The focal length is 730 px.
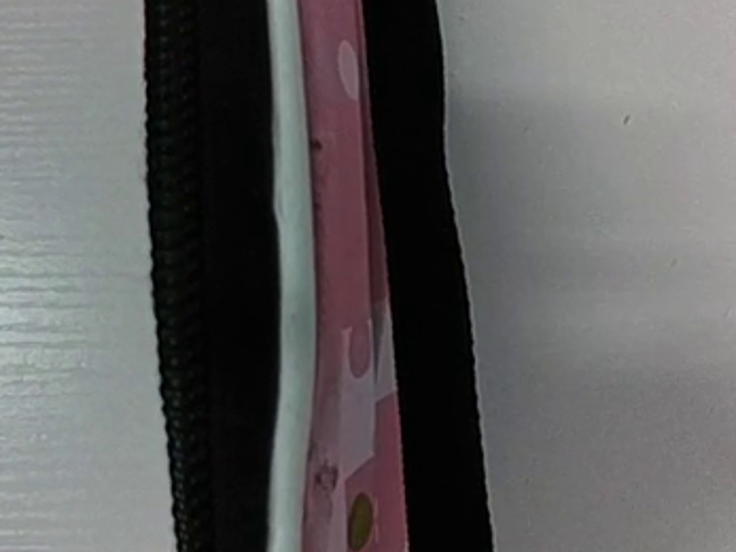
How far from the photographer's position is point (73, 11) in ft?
0.614

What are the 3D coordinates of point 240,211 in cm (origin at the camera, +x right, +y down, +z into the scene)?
(-1.1, -0.6, 6.3)

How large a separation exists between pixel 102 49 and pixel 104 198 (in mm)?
43

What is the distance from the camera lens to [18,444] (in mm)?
187

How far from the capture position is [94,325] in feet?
0.629

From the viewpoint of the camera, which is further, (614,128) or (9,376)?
(614,128)

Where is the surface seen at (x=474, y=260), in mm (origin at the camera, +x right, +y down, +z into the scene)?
(32, -5, 218)

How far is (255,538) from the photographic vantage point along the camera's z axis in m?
0.062

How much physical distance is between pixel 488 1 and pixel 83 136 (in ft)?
0.427

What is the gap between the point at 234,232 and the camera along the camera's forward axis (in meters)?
0.063

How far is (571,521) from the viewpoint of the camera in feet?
0.755

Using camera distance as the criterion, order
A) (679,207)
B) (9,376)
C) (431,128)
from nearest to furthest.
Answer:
1. (9,376)
2. (431,128)
3. (679,207)

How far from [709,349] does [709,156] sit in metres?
0.067

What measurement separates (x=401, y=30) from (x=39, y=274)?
126 mm

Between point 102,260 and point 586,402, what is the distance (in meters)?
0.156

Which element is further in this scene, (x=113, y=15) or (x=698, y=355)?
(x=698, y=355)

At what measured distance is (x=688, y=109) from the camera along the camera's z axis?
0.237 meters

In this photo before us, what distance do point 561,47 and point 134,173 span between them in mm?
139

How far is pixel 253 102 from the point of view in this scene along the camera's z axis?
64 millimetres

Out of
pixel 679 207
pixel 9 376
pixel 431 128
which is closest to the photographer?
pixel 9 376

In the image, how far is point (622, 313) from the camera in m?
0.232

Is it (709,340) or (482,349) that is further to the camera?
(709,340)

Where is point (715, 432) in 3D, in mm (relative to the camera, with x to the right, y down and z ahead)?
(129, 56, 244)
